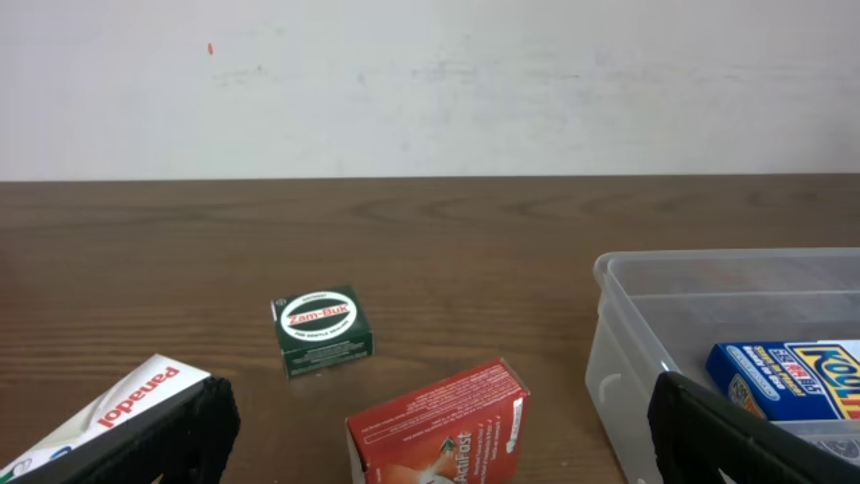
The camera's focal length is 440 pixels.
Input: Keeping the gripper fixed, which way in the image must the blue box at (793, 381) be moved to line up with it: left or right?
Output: left
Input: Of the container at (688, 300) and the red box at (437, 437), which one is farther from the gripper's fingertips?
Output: container
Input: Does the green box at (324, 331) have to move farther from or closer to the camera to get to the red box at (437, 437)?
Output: closer
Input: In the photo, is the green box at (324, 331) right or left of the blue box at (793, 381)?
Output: left
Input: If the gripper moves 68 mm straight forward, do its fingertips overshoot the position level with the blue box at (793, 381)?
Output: nope
